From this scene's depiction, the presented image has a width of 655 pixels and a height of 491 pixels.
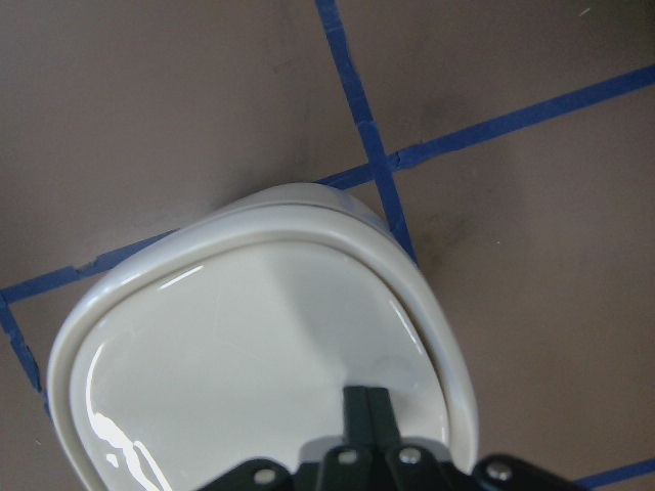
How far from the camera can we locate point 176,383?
14.9 centimetres

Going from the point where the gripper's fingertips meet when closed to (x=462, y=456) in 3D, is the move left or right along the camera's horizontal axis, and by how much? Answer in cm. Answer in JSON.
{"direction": "right", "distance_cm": 3.1}

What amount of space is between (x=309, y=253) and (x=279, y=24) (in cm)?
16.1

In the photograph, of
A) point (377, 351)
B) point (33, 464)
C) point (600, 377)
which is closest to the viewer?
point (377, 351)

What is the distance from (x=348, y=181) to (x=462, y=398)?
5.79 inches

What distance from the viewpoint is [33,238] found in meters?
0.276

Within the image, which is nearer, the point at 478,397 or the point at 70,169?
the point at 70,169

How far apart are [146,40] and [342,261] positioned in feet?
0.615

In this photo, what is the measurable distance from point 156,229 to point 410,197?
0.485 feet

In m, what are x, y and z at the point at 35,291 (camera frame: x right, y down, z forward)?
(-0.179, 0.029, 0.283)

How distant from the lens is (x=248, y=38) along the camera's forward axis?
0.817 feet

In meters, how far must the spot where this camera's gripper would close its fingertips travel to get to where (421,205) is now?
0.141

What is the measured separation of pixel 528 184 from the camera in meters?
0.265

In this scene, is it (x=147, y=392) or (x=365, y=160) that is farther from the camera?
(x=365, y=160)

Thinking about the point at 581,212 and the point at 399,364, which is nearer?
the point at 399,364

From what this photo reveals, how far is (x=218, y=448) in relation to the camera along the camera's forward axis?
15.6 centimetres

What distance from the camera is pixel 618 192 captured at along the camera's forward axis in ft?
0.871

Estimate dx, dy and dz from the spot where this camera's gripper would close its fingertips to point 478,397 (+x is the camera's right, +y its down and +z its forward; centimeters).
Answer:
(8.0, 3.7, 13.7)

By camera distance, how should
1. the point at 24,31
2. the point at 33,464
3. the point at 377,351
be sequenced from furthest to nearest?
the point at 33,464 → the point at 24,31 → the point at 377,351

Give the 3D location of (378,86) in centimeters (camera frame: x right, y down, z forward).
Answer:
(2.4, -8.4, 25.4)

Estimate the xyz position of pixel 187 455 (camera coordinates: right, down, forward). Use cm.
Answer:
(-4.8, 7.0, 15.6)

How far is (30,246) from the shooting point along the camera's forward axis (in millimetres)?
277

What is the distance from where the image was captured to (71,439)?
0.153 metres

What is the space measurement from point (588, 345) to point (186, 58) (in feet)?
0.938

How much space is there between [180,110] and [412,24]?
0.132 m

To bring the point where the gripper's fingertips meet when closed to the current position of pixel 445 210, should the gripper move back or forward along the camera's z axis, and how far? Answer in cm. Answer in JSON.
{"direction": "forward", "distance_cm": 11.0}

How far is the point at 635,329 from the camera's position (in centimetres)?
28.5
